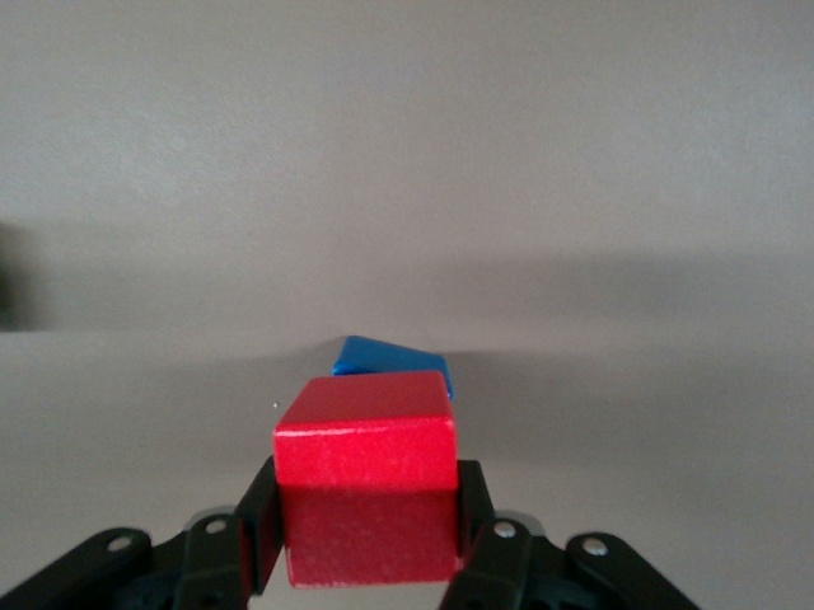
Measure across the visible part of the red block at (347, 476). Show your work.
Real span ≈ 5.0 cm
Edges: (277, 481), (457, 470)
Span in the image = sqrt((457 - 277)^2 + (481 - 470)^2) = 180 px
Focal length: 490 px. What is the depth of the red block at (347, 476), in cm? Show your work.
Distance from the camera = focal length * real span / span in the image = 490 * 5.0 / 180 = 13.6 cm
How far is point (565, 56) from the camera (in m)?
0.216
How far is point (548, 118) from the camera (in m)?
0.221
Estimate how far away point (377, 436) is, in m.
0.135
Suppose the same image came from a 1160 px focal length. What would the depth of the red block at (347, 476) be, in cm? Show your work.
Distance from the camera = focal length * real span / span in the image = 1160 * 5.0 / 180 = 32.2 cm
